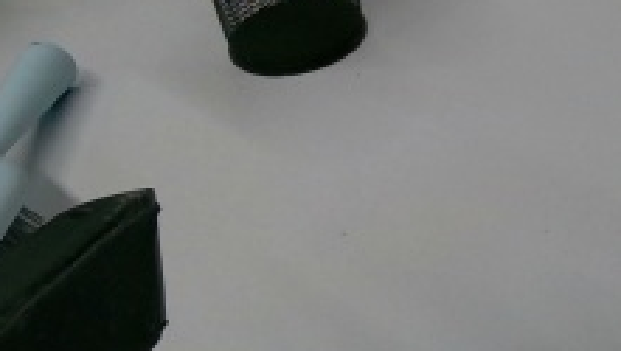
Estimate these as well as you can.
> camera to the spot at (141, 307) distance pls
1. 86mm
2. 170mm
1
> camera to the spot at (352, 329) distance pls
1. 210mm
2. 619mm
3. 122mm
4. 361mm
1
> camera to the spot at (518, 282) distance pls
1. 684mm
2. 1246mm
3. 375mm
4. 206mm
4
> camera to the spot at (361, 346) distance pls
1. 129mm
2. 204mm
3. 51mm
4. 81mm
2
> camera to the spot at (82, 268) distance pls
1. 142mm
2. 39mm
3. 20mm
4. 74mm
4
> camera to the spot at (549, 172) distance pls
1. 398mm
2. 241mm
2
